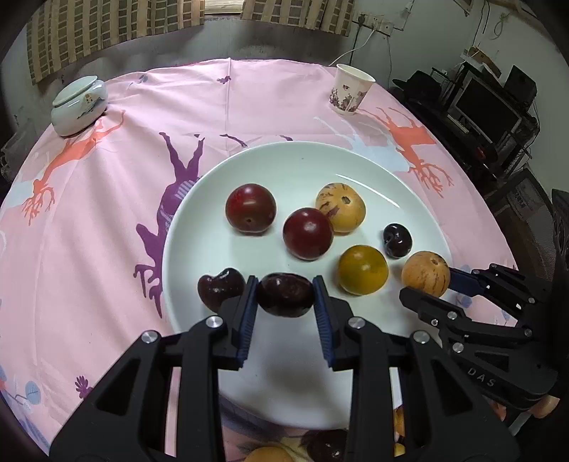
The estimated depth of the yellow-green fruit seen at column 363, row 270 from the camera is 0.146 m.
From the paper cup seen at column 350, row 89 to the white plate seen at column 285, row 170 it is 0.220 m.
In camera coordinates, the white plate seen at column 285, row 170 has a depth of 0.216 m.
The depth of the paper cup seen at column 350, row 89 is 0.299 m.
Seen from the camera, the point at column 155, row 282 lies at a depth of 0.144 m.
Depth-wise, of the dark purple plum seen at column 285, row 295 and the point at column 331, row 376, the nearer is the dark purple plum seen at column 285, row 295.
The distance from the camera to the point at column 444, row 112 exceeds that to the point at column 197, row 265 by 0.638 m.
